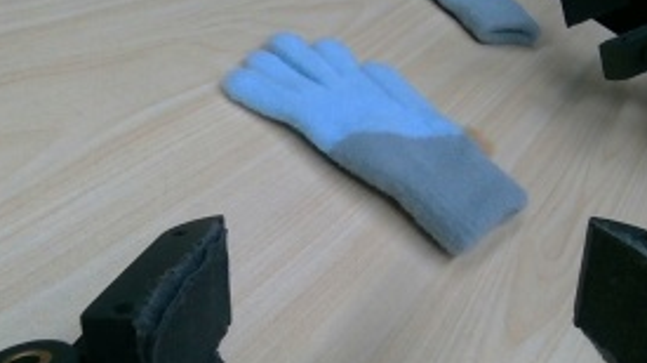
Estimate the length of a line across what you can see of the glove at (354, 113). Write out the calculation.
True span ≈ 12.7 cm
Endpoints: (265, 50), (501, 218)
Apparent span = sqrt((501 - 265)^2 + (218 - 50)^2) = 290 px
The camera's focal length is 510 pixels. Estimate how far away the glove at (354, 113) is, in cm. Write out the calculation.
Distance = focal length * true span / apparent span = 510 * 12.7 / 290 = 22.3 cm
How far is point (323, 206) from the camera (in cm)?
19.2
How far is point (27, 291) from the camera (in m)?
0.14
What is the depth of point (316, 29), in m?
0.27
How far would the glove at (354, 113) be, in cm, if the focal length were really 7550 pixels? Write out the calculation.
Distance = focal length * true span / apparent span = 7550 * 12.7 / 290 = 330.6 cm
